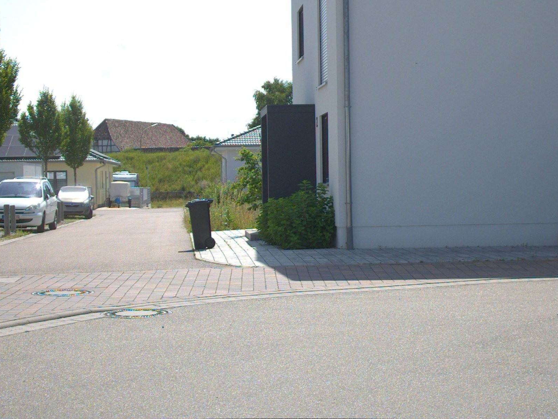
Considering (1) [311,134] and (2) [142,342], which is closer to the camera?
(2) [142,342]

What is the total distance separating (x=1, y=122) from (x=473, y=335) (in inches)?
1003

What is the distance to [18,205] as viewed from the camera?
1358 inches

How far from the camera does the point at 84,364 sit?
32.4 feet

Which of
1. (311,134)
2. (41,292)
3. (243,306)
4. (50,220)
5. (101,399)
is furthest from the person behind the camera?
(50,220)

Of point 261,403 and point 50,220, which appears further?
point 50,220

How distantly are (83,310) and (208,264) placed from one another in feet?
19.8

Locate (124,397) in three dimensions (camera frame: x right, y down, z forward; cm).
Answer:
(-108, 131, 837)

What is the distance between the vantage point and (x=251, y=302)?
1416cm

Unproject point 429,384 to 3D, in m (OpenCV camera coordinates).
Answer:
(1.13, 1.31, 9.03)

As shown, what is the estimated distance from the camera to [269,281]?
16318 mm

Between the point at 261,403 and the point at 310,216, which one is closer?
the point at 261,403

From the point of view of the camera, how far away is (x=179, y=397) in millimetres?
8415

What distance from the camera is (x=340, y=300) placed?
14.5 m

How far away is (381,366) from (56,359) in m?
2.75

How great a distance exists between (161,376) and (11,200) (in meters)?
29.8

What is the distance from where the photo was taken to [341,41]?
22.2 meters

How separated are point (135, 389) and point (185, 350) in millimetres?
1928

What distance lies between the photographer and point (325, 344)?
36.0ft

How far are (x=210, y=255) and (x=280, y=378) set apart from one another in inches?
470

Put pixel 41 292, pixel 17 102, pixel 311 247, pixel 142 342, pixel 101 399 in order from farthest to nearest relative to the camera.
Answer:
pixel 17 102 > pixel 311 247 > pixel 41 292 > pixel 142 342 > pixel 101 399

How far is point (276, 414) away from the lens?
779cm

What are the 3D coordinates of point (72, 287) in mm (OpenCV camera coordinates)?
(-2762, 1028, 16005)
